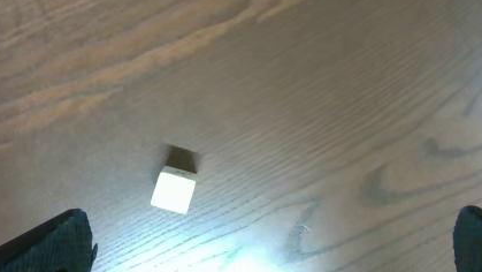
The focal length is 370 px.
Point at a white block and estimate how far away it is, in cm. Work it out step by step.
Pixel: (171, 194)
Endpoints: (168, 210), (180, 169)
Apparent size = √((180 - 168)² + (210 - 169)²) = 43 px
Actual size ≈ 3.5 cm
Depth = focal length · actual size / apparent size = 370 · 3.5 / 43 = 30.1 cm
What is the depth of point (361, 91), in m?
0.37
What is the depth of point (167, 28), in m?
0.34
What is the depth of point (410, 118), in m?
0.37
